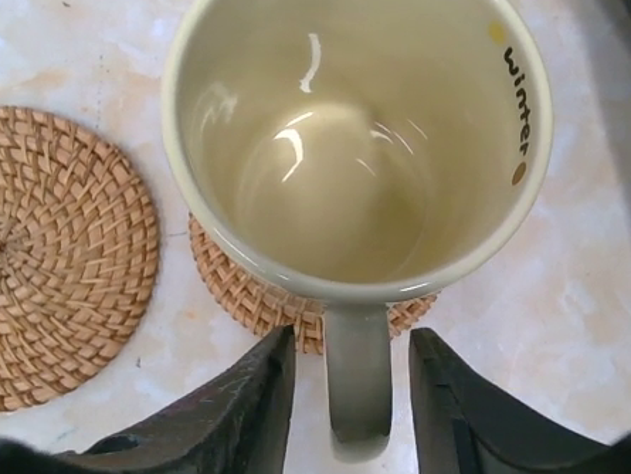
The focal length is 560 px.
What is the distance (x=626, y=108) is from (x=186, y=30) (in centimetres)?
19.2

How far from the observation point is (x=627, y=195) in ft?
0.714

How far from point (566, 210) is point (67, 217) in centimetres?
18.8

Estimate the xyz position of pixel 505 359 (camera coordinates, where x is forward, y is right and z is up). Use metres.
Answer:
(0.204, 0.073, -0.047)

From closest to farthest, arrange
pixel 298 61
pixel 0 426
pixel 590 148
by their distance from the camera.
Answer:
1. pixel 298 61
2. pixel 0 426
3. pixel 590 148

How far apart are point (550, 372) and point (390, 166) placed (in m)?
0.104

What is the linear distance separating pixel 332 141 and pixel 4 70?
13.1 cm

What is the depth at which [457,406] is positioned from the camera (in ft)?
0.292

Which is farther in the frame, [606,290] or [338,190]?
[606,290]

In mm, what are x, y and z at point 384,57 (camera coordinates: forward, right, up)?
(146, 18, 47)

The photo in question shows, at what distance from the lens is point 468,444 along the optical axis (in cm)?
7.5

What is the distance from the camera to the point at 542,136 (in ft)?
0.367

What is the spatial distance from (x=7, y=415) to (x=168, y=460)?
162 mm

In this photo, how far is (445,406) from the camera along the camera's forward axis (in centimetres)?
9.0

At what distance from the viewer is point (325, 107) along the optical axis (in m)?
0.168

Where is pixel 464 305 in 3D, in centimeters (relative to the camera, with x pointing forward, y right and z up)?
(20.8, 5.7, -2.6)

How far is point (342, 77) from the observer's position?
15.7cm

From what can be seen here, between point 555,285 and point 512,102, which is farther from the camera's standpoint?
point 555,285

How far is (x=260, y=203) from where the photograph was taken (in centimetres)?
17.5

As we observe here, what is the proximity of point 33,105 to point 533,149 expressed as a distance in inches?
7.25

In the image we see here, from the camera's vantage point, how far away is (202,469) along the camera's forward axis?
0.210 ft

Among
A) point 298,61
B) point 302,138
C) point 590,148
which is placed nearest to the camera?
point 298,61
